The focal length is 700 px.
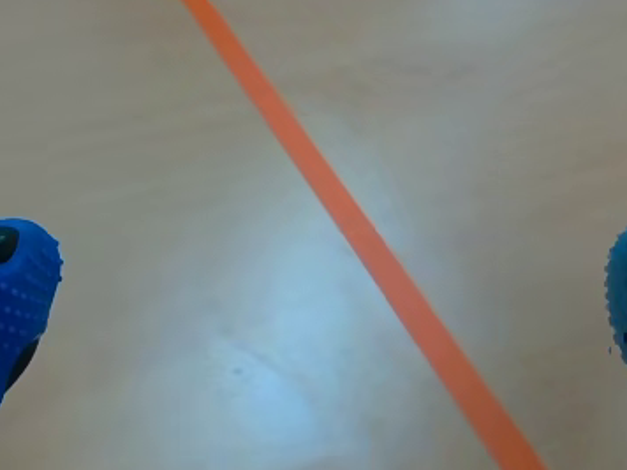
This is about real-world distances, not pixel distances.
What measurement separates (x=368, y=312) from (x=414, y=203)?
0.271 feet

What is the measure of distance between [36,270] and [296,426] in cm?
23.3

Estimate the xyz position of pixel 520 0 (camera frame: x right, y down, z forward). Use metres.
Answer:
(0.165, -0.187, 0.554)

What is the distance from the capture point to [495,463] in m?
0.320

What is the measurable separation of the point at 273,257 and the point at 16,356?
0.898 feet

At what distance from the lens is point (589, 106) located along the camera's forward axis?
0.485 meters

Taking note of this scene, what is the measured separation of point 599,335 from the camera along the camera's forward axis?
370 millimetres

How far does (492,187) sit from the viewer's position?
0.426 metres

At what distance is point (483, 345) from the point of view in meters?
0.357

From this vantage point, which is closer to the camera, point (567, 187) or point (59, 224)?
point (59, 224)

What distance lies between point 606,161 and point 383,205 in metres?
0.159

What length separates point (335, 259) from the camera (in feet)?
1.240

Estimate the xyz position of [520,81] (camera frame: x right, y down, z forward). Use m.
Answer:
(0.145, -0.108, 0.492)

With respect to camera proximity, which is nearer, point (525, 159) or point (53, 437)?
point (53, 437)

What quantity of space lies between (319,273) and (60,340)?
135 mm

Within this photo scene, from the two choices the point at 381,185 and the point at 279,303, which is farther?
the point at 381,185

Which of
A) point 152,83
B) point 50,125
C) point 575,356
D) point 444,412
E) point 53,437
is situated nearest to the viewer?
point 53,437

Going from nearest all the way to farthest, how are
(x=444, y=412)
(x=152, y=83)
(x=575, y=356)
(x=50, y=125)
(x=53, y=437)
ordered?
(x=53, y=437), (x=444, y=412), (x=575, y=356), (x=50, y=125), (x=152, y=83)

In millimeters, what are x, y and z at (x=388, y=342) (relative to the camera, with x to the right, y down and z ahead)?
(37, 54, 351)

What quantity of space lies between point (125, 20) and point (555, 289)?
0.335 meters

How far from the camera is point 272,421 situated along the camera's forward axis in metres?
0.318

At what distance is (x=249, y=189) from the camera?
0.400 metres

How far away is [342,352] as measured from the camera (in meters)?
0.344
